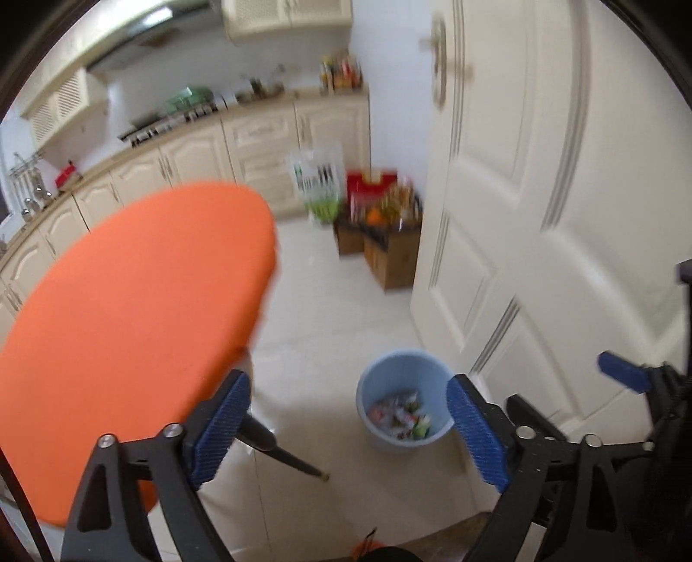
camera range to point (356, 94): 124 cm.
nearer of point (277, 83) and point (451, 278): Point (451, 278).
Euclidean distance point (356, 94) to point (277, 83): 52 cm.
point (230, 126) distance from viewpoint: 125 cm.
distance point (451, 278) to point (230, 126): 144 cm.
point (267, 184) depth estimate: 154 cm.
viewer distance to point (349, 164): 153 cm.
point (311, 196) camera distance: 152 cm.
